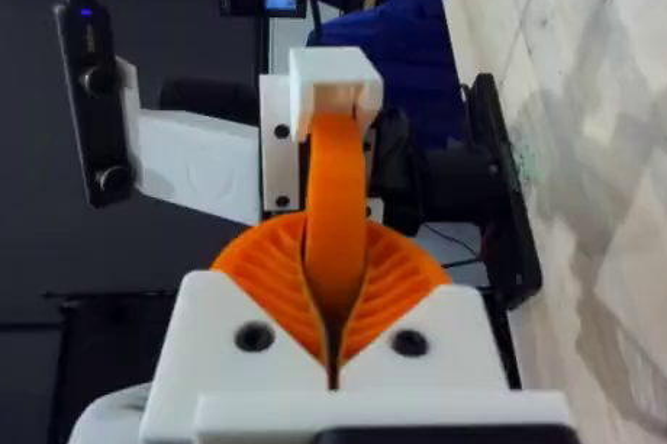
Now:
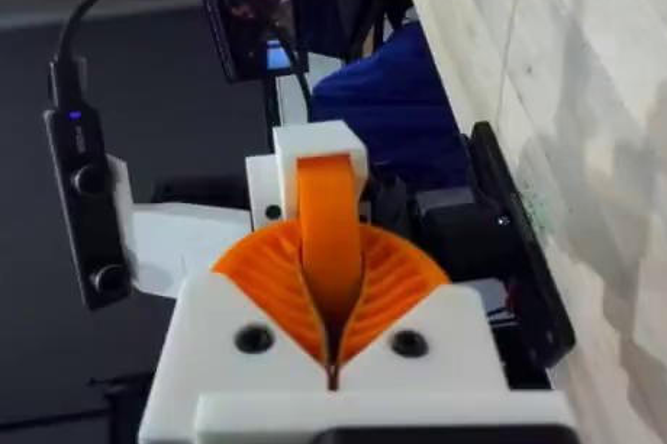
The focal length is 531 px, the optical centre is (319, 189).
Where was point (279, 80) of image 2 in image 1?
[273, 21]
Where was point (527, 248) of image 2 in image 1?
[510, 196]
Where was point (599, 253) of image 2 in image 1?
[581, 204]
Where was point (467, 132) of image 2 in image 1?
[468, 83]
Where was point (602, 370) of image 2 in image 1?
[562, 314]
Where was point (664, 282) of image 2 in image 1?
[640, 231]
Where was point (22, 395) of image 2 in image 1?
out of view
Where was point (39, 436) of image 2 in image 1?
out of view
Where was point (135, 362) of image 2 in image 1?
[94, 280]
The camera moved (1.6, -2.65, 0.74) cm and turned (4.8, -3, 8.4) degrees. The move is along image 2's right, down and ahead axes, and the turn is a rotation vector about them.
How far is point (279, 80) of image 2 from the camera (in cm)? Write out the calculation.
Same point in image 1: (273, 21)
Lens distortion: small
Without the rotation = (273, 21) rotated by (-4.8, 3, -8.4) degrees = (281, 75)
Disparity in y = 75 - 80 = -5 px, too small to triangulate
Depth by eye ≈ 293.9 cm
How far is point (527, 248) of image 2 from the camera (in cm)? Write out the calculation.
Same point in image 1: (510, 196)
Lens distortion: small
Without the rotation = (510, 196) rotated by (-4.8, 3, -8.4) degrees = (545, 210)
Disparity in y = 210 - 248 = -38 px
Pixels from centre = 210 - 189 = 21 px
Depth = (focal length · move down - pixels from centre · move ahead) / disparity = (531 · (-2.65) - 21 · 0.74) / (-38) = (-1407.15 - 15.54) / (-38) = -1422.69 / (-38) = 37.4 cm
